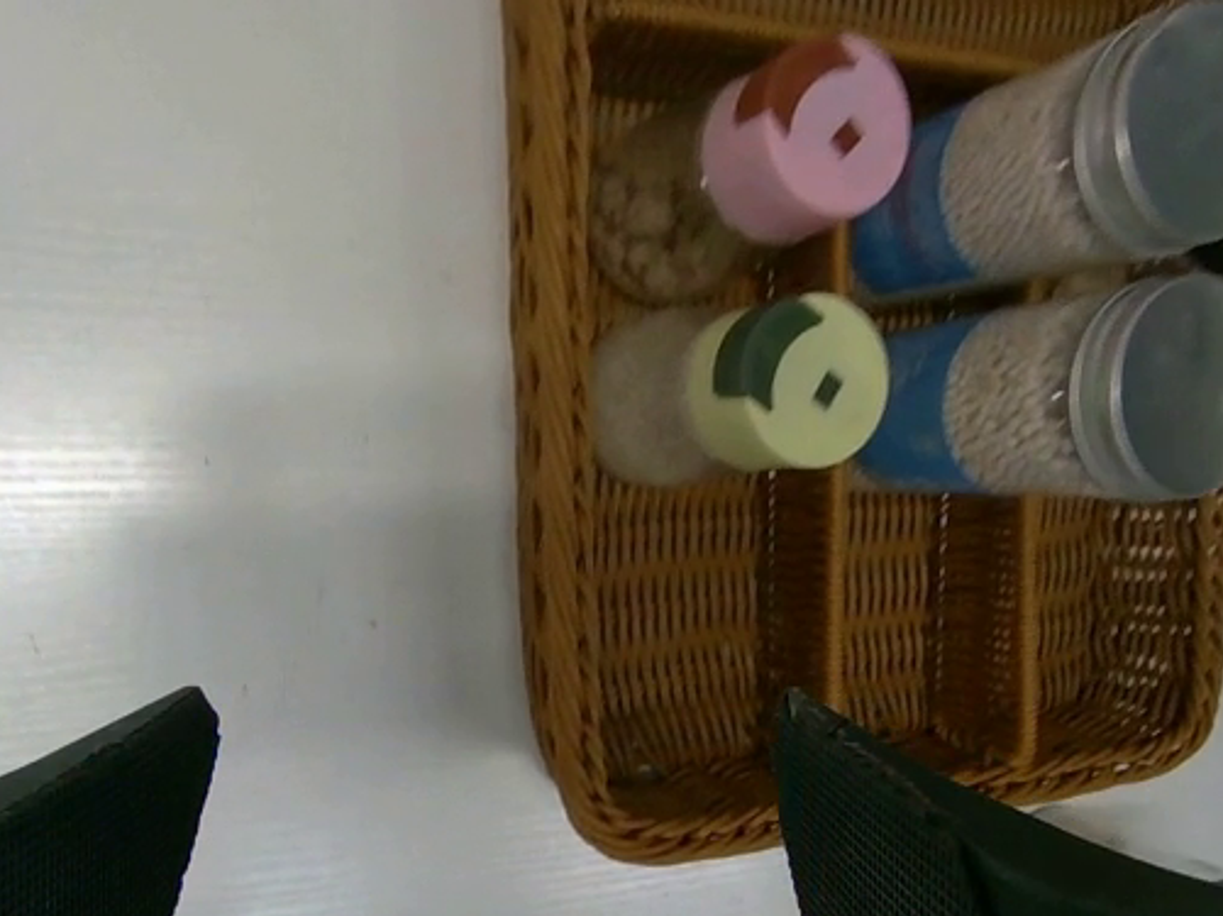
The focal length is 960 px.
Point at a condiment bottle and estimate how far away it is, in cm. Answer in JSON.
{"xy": [750, 169], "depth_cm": 25.6}
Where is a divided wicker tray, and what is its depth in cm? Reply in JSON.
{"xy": [1031, 646], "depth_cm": 36.0}
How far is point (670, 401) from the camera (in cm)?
29.5
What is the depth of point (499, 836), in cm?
37.1
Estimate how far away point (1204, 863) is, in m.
0.496
